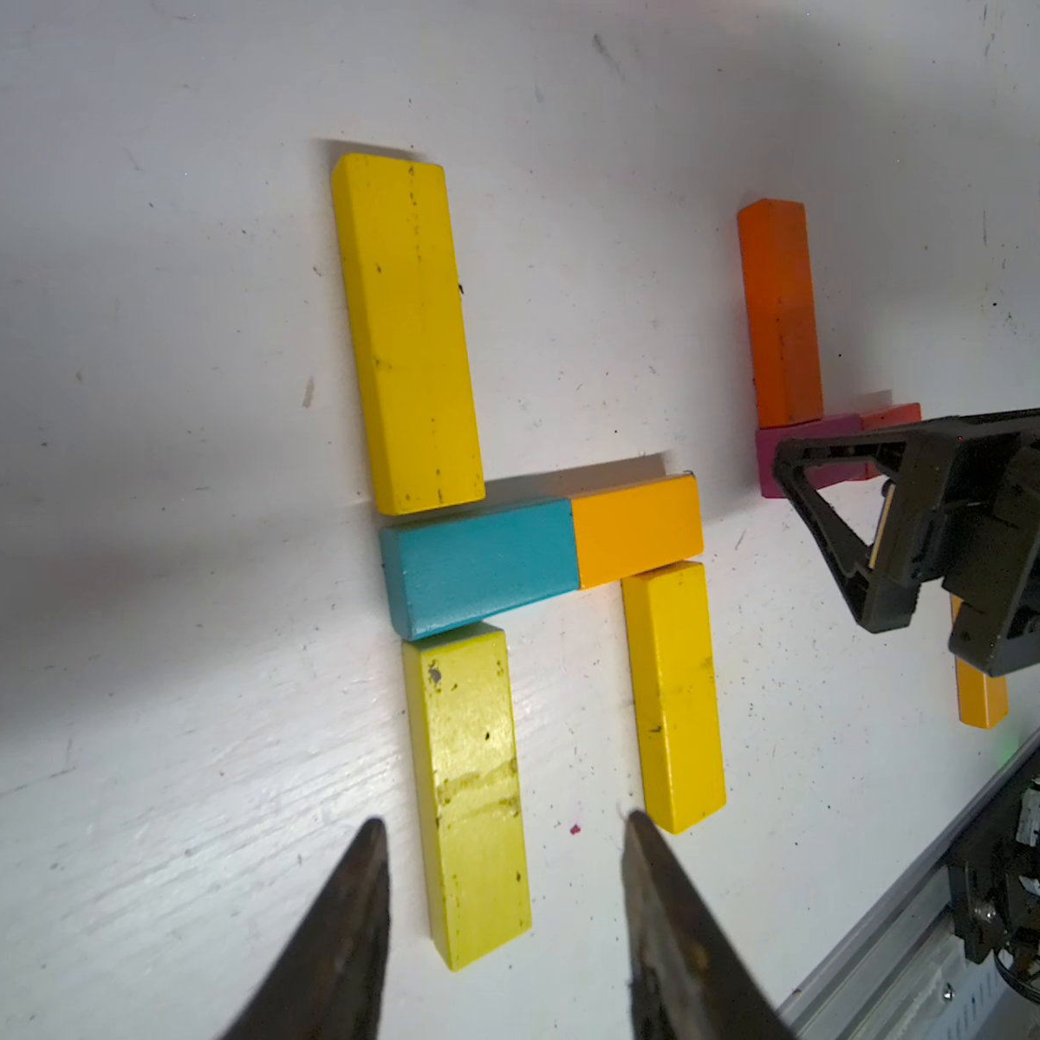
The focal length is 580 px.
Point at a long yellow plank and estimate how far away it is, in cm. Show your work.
Position in the image: (669, 615)
Edge pixels: (662, 567), (690, 826)
Apparent span = √((690 − 662)² + (826 − 567)²) = 261 px
Real span ≈ 9.2 cm
Distance from the camera = focal length × real span / apparent span = 580 × 9.2 / 261 = 20.4 cm
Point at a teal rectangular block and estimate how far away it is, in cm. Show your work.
Position in the image: (478, 565)
Edge pixels: (386, 586), (575, 554)
Apparent span = √((575 − 386)² + (586 − 554)²) = 192 px
Real span ≈ 6.1 cm
Distance from the camera = focal length × real span / apparent span = 580 × 6.1 / 192 = 18.4 cm
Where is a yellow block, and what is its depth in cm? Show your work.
Position in the image: (392, 192)
Edge pixels: (353, 337), (462, 323)
Apparent span = √((462 − 353)² + (337 − 323)²) = 110 px
Real span ≈ 3.1 cm
Distance from the camera = focal length × real span / apparent span = 580 × 3.1 / 110 = 16.3 cm
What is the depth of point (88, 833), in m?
0.14
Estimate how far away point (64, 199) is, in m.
0.13
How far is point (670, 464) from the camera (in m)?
0.23
